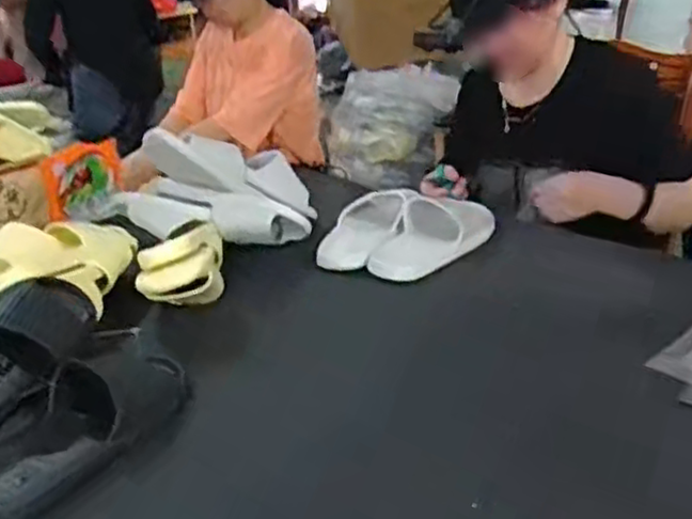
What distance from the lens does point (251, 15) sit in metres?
1.793

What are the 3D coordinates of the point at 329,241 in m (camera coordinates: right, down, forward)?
(-0.026, -0.027, 1.162)

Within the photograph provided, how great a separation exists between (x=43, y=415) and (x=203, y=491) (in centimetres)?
18.4

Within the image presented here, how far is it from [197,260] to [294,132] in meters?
0.908

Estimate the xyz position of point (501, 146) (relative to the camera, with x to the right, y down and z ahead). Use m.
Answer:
(0.291, -0.212, 1.470)

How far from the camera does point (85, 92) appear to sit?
2.491m

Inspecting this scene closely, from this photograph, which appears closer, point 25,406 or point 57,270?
point 25,406

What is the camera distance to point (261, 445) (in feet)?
2.656

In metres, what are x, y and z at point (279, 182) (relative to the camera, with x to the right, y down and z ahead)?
(-0.105, -0.122, 1.203)

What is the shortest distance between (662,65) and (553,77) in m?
0.390

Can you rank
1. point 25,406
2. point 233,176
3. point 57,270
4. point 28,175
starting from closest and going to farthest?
point 25,406, point 57,270, point 233,176, point 28,175

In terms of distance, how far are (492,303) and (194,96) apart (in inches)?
45.39

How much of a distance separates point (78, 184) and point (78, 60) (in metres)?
1.284

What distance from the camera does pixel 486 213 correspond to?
1.224m

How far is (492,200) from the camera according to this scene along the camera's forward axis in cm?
149.5

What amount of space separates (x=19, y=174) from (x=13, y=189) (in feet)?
0.091

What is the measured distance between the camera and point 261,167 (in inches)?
47.35

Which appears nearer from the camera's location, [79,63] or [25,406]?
[25,406]

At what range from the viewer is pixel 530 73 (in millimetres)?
1375

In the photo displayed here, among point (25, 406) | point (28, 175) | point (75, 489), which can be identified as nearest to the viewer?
point (75, 489)

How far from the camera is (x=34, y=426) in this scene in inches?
30.40

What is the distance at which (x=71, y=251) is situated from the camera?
1.079 metres

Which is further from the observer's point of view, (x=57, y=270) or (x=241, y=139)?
(x=241, y=139)
